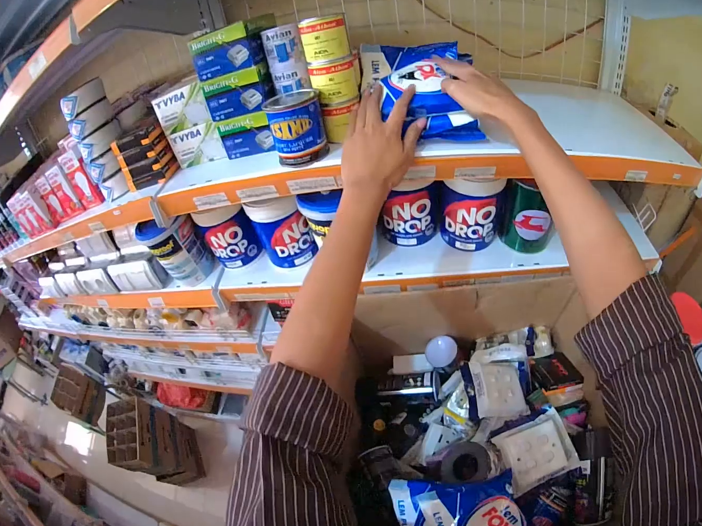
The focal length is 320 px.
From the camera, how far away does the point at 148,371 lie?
120.4 centimetres

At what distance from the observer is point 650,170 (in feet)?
1.50

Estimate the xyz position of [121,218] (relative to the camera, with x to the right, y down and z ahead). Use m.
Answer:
(-0.409, -0.079, 0.462)

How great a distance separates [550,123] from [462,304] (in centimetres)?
72.0

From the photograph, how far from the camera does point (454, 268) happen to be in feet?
1.71

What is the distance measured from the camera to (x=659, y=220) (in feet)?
2.99

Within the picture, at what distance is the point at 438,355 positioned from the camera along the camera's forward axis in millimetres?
593

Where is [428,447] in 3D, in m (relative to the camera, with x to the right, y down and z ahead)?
(0.140, 0.351, 0.528)

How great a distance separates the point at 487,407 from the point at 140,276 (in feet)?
2.39

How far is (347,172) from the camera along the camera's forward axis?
0.34 meters

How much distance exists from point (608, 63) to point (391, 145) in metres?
0.66

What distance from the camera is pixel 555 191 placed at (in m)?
0.22

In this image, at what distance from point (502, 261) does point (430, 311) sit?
0.15 m

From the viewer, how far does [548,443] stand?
365mm

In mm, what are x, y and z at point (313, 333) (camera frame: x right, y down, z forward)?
(-27, 51, 231)

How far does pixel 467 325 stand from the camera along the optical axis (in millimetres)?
574
